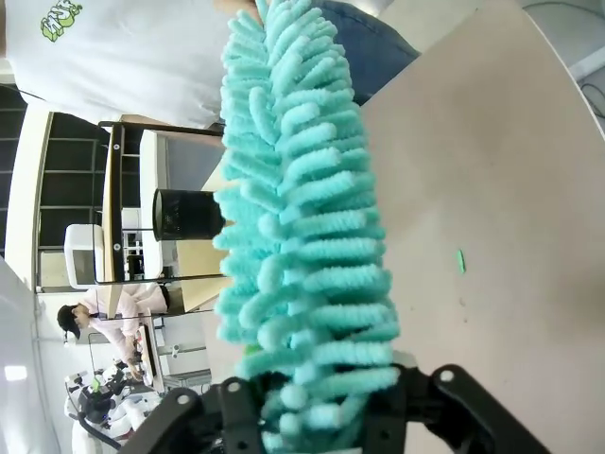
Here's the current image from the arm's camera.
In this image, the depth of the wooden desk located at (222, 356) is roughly 995 millimeters.
